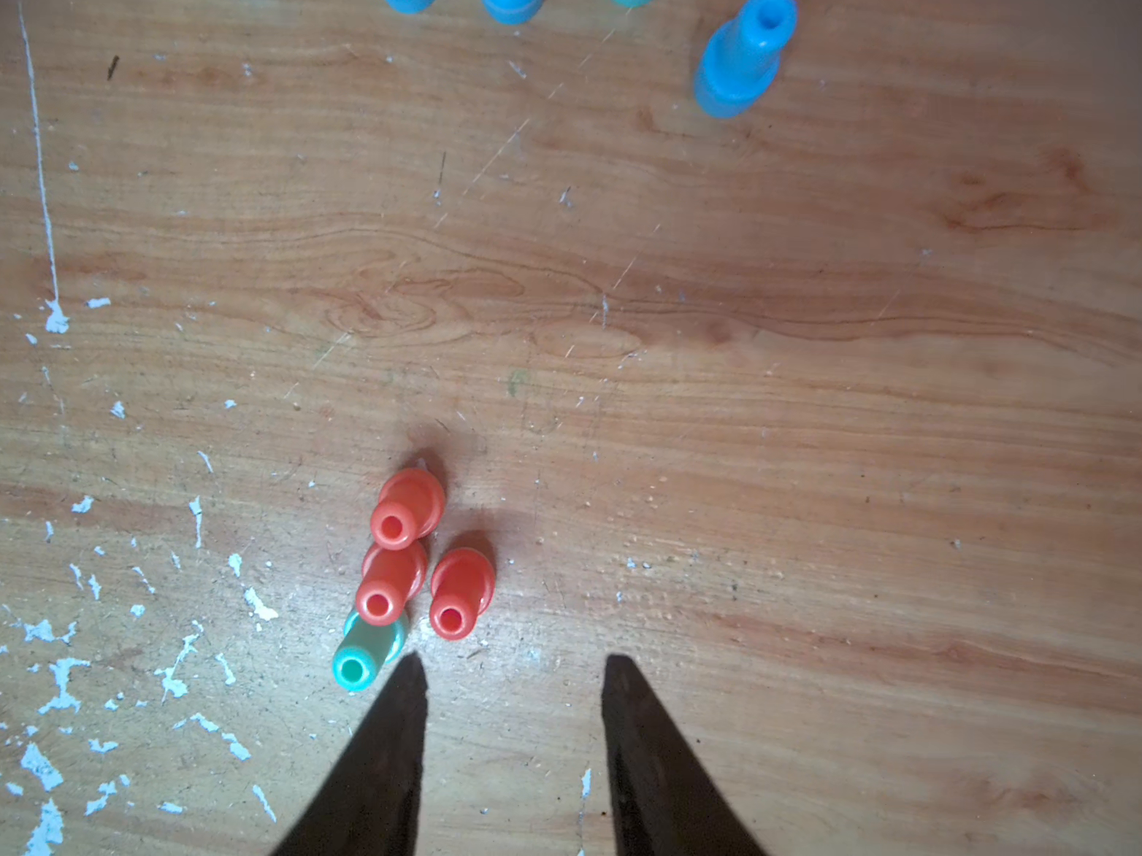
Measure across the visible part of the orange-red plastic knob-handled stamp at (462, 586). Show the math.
Physical span ≈ 3.4 cm
Opposite edges: (460, 639), (464, 547)
Span in the image = sqrt((464 - 460)^2 + (639 - 547)^2) = 92 px
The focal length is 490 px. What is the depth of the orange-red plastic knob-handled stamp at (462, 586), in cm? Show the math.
Depth = focal length * physical span / span in the image = 490 * 3.4 / 92 = 18.1 cm
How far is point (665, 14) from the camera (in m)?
0.188
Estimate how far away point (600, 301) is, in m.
0.200
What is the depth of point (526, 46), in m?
0.192
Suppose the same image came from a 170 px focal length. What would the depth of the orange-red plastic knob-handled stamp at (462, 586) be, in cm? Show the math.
Depth = focal length * physical span / span in the image = 170 * 3.4 / 92 = 6.3 cm
